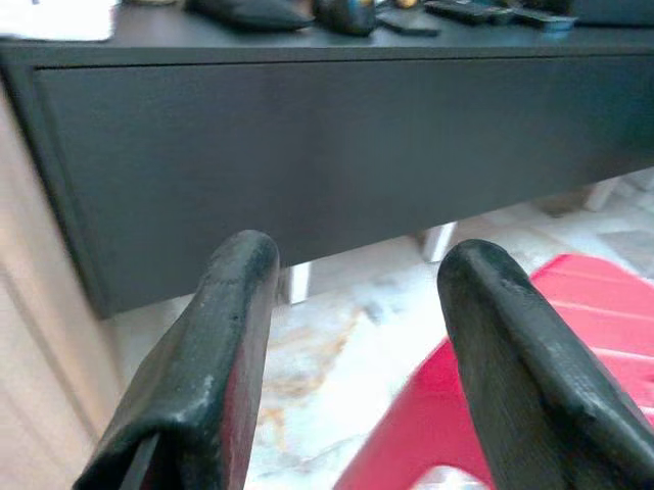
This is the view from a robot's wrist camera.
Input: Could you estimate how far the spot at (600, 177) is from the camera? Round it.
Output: 109 cm
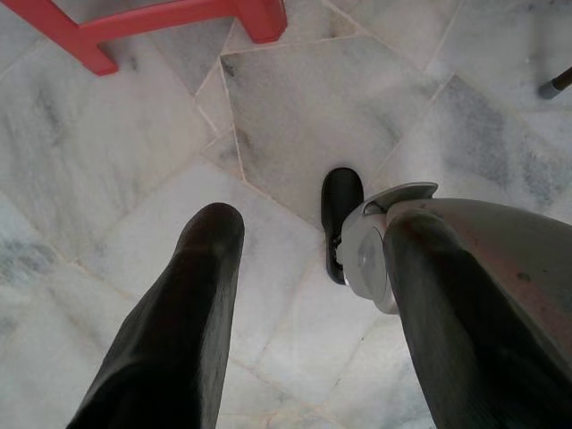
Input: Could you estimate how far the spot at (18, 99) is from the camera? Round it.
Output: 63 cm
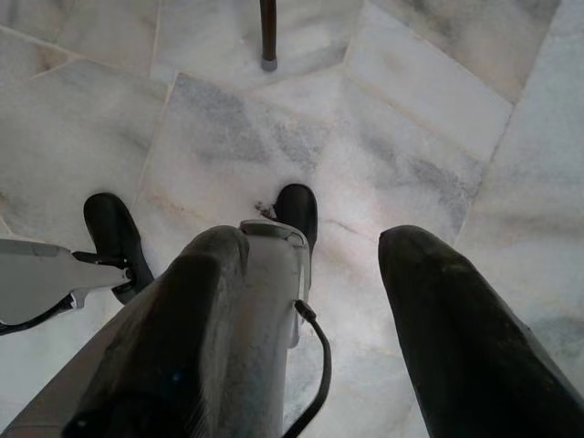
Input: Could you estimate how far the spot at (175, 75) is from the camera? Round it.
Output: 61 cm
